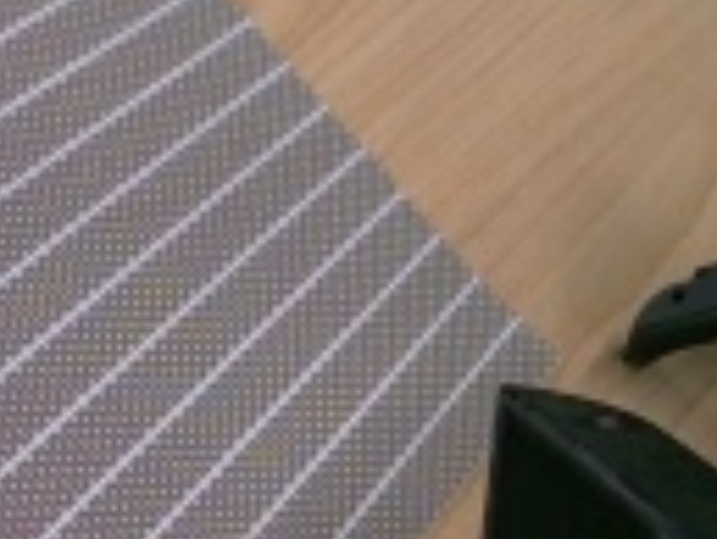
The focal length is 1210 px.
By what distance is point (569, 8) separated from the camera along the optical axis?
0.360m

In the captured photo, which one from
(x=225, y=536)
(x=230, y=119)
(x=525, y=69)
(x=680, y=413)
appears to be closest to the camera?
(x=225, y=536)

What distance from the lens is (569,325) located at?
298 mm

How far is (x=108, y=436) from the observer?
20.8 centimetres

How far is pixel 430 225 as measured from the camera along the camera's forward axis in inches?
11.18

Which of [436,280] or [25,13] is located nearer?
[25,13]

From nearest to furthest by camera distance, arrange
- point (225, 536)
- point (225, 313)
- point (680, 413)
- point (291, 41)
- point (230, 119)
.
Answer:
1. point (225, 536)
2. point (225, 313)
3. point (230, 119)
4. point (291, 41)
5. point (680, 413)

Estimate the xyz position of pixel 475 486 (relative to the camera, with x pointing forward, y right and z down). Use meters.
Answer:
(0.257, 0.023, 0.045)

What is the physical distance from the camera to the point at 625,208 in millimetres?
333

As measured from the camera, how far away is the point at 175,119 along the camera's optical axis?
0.827 ft

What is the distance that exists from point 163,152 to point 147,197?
12 mm

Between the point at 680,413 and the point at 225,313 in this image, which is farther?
the point at 680,413

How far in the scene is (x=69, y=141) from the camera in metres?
0.233

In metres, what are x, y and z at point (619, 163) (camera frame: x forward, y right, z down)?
(0.340, 0.064, -0.026)

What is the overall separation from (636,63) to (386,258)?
0.129 meters

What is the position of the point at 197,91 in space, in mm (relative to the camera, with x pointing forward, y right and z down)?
(260, -34, -38)

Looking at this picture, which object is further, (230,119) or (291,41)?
(291,41)

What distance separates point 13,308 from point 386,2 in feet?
0.467

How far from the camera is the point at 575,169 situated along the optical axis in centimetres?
32.7

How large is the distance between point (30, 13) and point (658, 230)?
0.571 feet

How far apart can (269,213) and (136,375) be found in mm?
53

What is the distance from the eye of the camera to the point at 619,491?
88 mm
